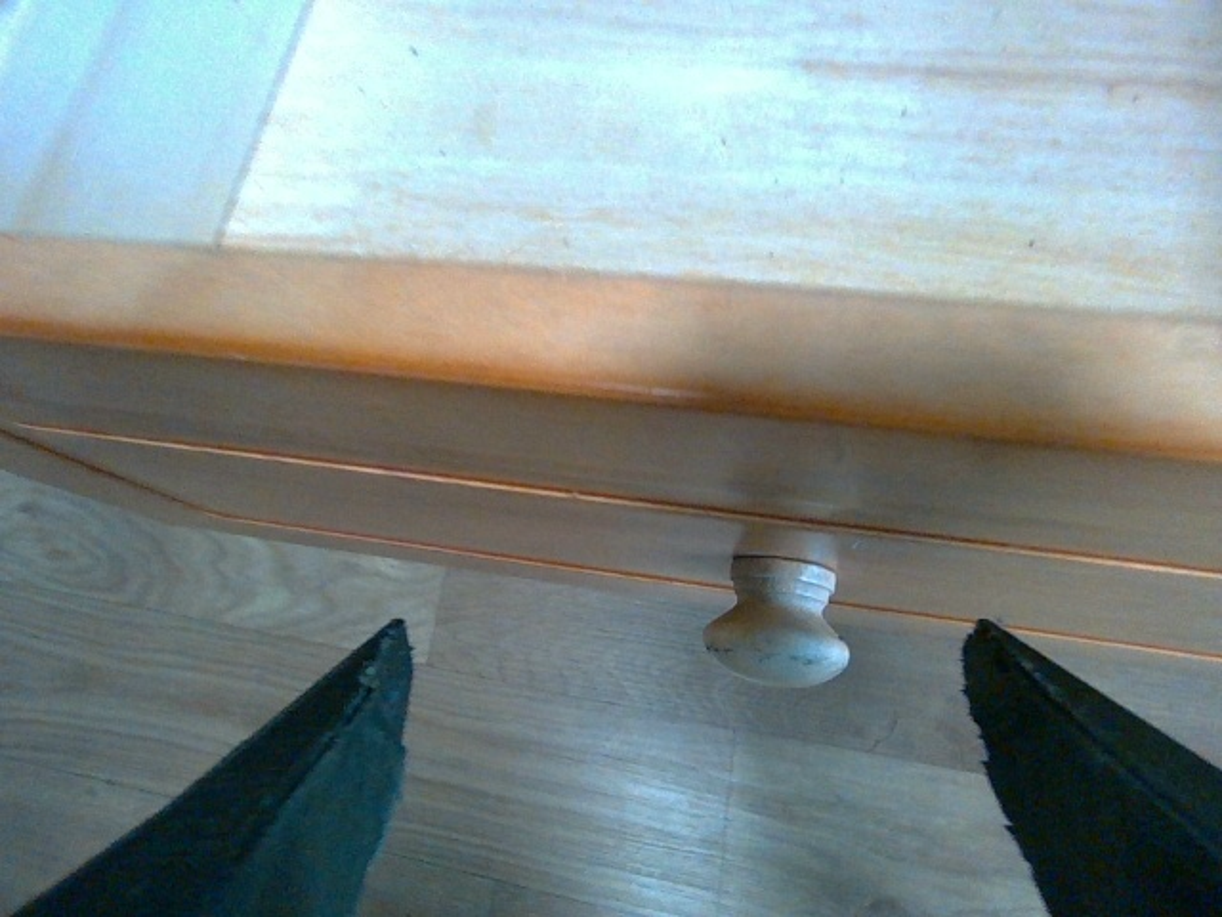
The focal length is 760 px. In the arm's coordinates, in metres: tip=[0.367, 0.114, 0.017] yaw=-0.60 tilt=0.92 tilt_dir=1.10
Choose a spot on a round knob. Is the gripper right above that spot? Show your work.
Round knob: at (778, 619)
Going straight down, the gripper lands at: (726, 742)
Error right in the picture ≈ 0.015 m
Error up in the picture ≈ 0.007 m
Picture right, in the arm's axes = (cos(yaw), sin(yaw)) = (cos(-0.60), sin(-0.60)) = (0.825, -0.565)
Picture up, in the arm's axes = (-sin(yaw), cos(yaw)) = (0.565, 0.825)
Move = error right * picture right + error up * picture up = 0.015 * (0.825, -0.565) + 0.007 * (0.565, 0.825) = (0.016, -0.003) m
Goal = tip + move = (0.367, 0.114) + (0.016, -0.003) = (0.383, 0.111) m
Length of the move = sqrt(0.016^2 + (-0.003)^2) = 0.016 m
Lined up (within 0.02 m)? 0.016 < 0.02, so yes
